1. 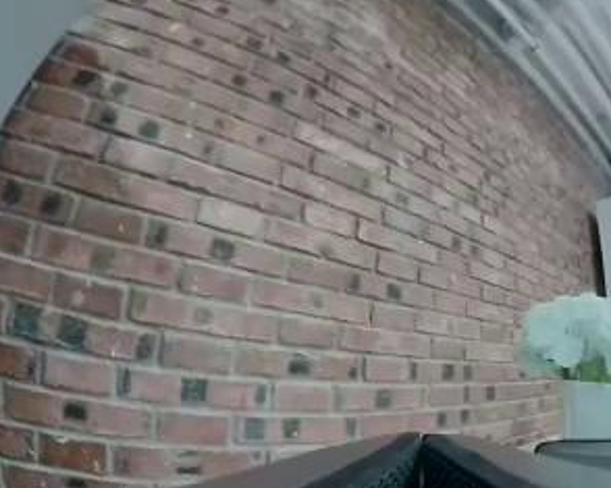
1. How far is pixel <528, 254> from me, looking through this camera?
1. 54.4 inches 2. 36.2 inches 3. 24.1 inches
2
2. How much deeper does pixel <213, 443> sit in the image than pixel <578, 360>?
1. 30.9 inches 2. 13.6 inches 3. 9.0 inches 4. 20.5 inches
2
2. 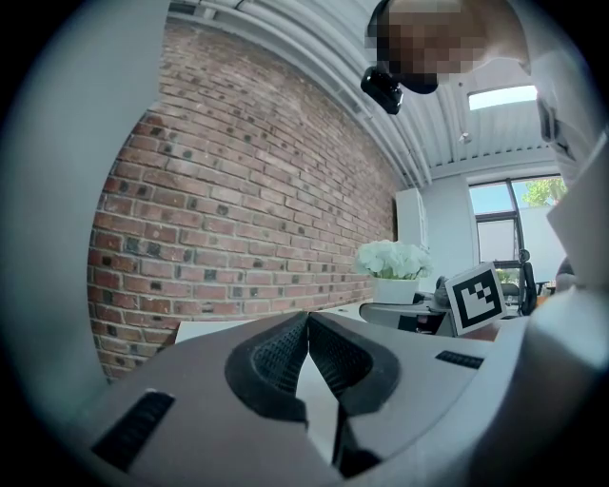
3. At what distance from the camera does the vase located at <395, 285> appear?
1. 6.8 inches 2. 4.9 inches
1
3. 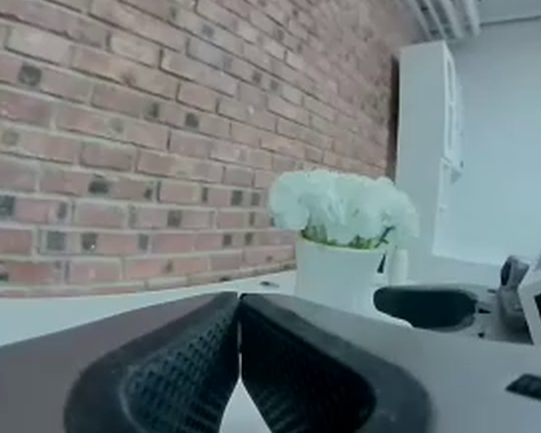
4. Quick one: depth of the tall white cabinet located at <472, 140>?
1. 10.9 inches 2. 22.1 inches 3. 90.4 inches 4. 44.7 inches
3
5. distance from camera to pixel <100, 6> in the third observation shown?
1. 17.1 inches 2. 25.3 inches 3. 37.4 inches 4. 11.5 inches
1
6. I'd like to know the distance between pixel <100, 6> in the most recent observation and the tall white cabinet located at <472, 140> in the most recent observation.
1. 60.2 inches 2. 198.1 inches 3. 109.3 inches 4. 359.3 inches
3
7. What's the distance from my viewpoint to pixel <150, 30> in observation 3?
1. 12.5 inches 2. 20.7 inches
2
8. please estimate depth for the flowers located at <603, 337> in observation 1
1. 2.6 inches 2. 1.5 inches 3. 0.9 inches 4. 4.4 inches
4
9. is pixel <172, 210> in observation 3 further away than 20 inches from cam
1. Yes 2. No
1
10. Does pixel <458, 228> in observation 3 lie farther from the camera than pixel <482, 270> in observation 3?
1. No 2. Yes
2
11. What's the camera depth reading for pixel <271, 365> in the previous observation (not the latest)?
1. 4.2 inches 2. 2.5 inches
2
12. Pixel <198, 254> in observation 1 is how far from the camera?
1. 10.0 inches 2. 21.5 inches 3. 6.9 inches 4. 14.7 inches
2
